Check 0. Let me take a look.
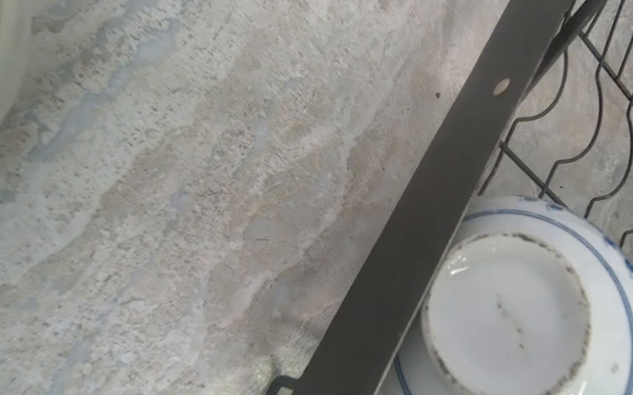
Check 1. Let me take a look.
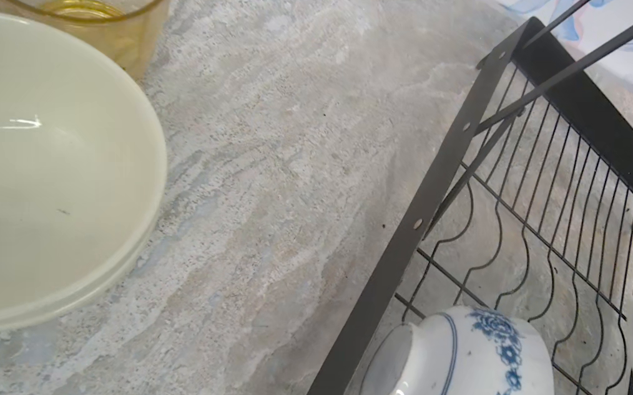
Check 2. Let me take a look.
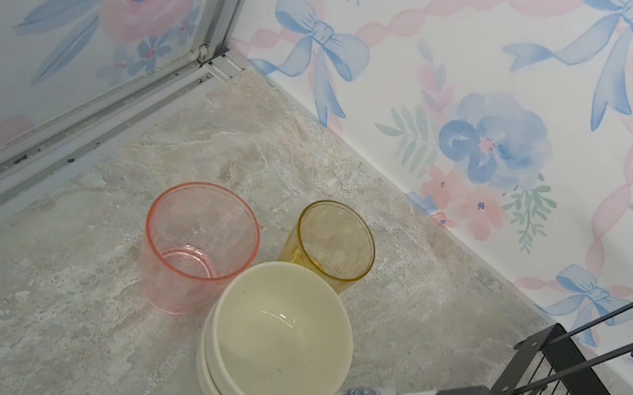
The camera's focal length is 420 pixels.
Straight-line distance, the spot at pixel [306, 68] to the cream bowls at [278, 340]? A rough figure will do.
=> 38 cm
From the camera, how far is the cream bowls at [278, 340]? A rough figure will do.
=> 39 cm
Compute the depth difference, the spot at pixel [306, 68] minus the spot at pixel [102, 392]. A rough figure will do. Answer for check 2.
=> 26 cm
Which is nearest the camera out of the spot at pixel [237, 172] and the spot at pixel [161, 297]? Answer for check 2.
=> the spot at pixel [161, 297]
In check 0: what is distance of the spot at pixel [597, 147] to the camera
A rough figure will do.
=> 25 cm
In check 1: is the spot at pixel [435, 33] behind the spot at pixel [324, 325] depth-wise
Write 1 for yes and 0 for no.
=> 1
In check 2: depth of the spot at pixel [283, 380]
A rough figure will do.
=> 37 cm
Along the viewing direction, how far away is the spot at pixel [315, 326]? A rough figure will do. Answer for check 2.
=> 38 cm
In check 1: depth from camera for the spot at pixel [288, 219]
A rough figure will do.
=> 30 cm
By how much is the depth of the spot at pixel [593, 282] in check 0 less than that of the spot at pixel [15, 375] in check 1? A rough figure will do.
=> 12 cm
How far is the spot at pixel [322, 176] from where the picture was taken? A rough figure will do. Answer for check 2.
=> 57 cm
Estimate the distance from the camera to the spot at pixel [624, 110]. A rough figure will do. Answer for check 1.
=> 51 cm
